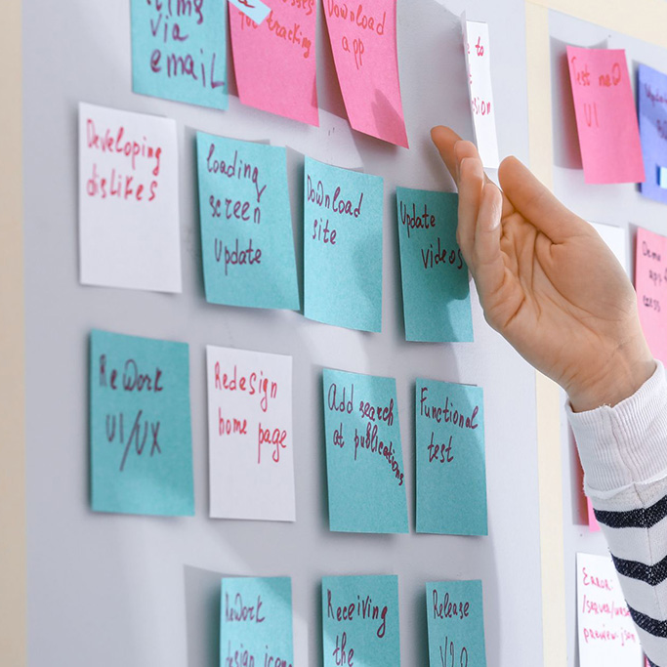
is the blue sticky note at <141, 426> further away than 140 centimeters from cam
No

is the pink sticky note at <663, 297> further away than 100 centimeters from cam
No

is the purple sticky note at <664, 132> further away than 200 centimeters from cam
No

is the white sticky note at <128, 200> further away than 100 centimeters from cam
No

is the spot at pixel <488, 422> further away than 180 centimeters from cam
No

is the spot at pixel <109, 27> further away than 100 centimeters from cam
No

